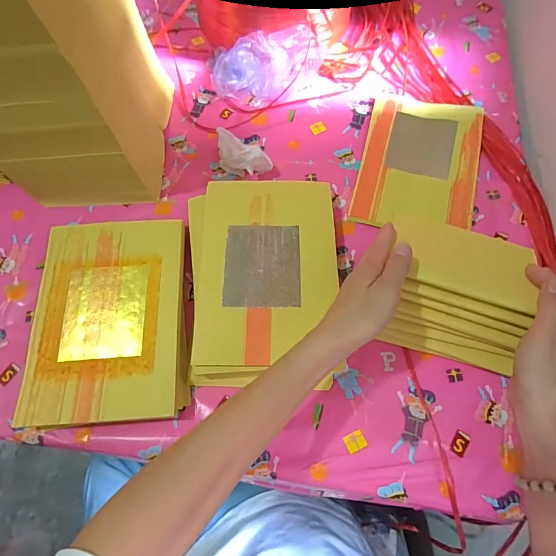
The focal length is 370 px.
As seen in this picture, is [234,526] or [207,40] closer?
[234,526]

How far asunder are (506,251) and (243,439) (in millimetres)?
359

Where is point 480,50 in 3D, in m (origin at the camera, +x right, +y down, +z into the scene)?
(0.339, -0.381, 0.614)

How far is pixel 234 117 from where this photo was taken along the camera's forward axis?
56.1 cm

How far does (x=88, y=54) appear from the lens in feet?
1.19

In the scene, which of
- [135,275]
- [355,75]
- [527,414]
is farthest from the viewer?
[355,75]

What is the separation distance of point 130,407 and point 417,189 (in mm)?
446

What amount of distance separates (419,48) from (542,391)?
1.859 ft

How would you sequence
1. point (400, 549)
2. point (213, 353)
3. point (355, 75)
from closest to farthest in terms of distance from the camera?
1. point (213, 353)
2. point (400, 549)
3. point (355, 75)

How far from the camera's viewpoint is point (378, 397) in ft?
1.31

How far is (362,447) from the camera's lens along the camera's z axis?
0.38 m

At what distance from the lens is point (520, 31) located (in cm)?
62.1

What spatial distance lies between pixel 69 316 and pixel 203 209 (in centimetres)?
19.7

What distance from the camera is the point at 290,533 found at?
1.465ft

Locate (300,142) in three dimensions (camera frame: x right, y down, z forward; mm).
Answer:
(34, -204, 551)

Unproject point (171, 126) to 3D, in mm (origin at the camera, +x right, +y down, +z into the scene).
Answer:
(-162, -232, 560)

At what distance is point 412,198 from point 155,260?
34.7 cm

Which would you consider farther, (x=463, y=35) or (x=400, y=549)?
(x=463, y=35)

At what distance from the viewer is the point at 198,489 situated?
0.816ft

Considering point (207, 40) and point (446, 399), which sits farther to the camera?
point (207, 40)

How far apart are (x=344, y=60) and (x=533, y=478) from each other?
613mm

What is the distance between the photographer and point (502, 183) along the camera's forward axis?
0.50 metres

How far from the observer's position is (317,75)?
591 mm
